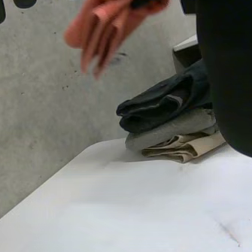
[request] Give the 3D distance separating the spot at 217,189 and the spot at 142,26.
(a) 216.1 centimetres (b) 115.9 centimetres
[reply] b
[request] The spot at 76,224 — depth?
(a) 52.5 centimetres (b) 107.4 centimetres
[reply] a
[request] Give the 3D distance separating the spot at 76,224 and the spot at 6,173.
(a) 14.9 centimetres (b) 27.6 centimetres (c) 8.0 centimetres
[reply] b
[request] I'd like the distance from the camera to the spot at 52,101.
(a) 42.3 centimetres (b) 87.2 centimetres
[reply] b
[request] Give me the range from the camera to the spot at 250,205.
(a) 43.3 centimetres (b) 19.7 centimetres (c) 29.2 centimetres (d) 64.1 centimetres
[reply] a
